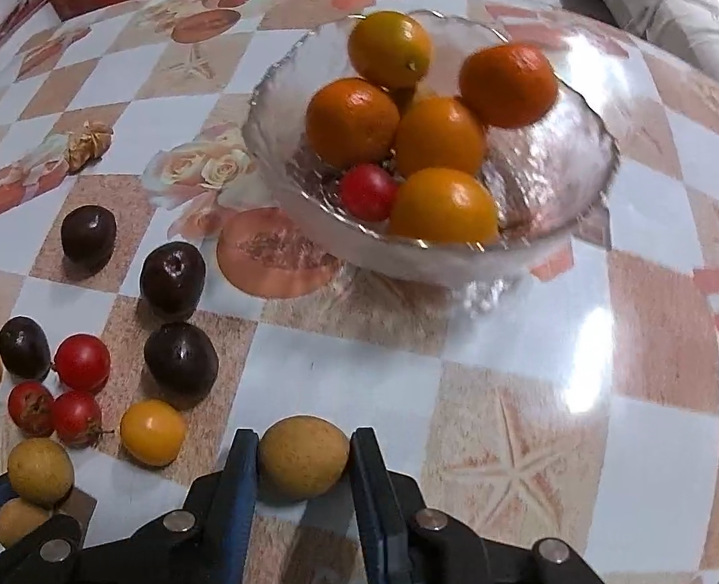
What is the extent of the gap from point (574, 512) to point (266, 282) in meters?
0.140

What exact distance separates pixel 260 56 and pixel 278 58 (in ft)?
0.041

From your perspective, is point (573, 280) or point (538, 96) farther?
point (573, 280)

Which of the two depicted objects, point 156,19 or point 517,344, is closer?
point 517,344

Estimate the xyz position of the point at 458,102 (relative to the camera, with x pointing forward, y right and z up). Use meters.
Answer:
(0.139, 0.038, 0.070)

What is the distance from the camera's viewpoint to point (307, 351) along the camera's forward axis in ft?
0.462

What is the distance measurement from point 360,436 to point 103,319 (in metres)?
0.117

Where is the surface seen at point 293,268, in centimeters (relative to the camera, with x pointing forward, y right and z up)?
(15.5, -2.5, 0.9)

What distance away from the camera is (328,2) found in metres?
0.234

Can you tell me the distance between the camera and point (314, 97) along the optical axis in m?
0.147

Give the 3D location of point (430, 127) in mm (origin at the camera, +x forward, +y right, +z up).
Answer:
(138, 26, 59)

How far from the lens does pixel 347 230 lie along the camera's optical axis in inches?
4.10

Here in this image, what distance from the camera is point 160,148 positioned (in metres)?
0.190

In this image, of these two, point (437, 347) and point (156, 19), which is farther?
point (156, 19)

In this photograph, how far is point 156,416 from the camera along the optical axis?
0.377 ft

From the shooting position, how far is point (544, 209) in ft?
0.516

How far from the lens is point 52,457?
110 millimetres

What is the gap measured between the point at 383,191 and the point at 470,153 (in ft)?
0.114

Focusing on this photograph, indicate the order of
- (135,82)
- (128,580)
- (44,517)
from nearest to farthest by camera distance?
(128,580), (44,517), (135,82)

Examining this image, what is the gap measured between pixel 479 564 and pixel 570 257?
0.423ft

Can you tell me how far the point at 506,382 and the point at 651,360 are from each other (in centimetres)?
6.7

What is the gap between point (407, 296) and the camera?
0.149 m

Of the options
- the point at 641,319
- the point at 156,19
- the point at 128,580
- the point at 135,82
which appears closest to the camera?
the point at 128,580
